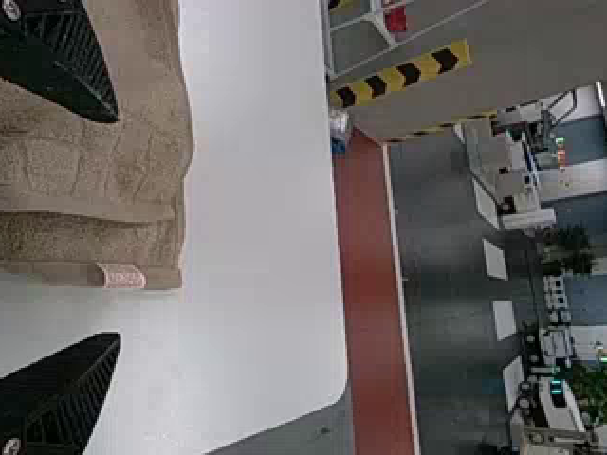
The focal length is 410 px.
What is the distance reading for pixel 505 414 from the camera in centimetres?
550.5

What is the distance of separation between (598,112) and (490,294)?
10.512 meters

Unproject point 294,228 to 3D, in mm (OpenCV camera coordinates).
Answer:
(-10, 1, 457)

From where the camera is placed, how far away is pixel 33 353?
221mm

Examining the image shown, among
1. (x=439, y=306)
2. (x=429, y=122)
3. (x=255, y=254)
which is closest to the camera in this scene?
(x=255, y=254)

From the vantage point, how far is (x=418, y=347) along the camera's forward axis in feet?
10.480

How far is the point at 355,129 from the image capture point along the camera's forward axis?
2.891m

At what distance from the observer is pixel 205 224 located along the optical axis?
34.5cm

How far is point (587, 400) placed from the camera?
23.343 feet

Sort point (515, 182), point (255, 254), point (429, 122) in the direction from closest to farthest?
point (255, 254) → point (429, 122) → point (515, 182)

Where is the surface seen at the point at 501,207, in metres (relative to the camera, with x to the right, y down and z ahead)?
(4.055, -0.412, 8.631)

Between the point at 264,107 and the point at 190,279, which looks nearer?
the point at 190,279

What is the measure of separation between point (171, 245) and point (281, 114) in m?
0.238

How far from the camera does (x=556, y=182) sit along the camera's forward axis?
13.513 meters

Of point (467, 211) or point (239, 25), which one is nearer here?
point (239, 25)

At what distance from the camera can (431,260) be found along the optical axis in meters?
3.873

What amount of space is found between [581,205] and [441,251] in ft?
38.189

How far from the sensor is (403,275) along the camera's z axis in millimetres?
3164

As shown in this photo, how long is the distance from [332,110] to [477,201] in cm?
479.6

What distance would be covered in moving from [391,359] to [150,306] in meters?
2.679

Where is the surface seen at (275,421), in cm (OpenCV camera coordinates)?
(-2.6, 17.7, 37.4)

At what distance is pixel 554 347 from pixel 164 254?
948.5cm

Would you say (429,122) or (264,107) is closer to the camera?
(264,107)
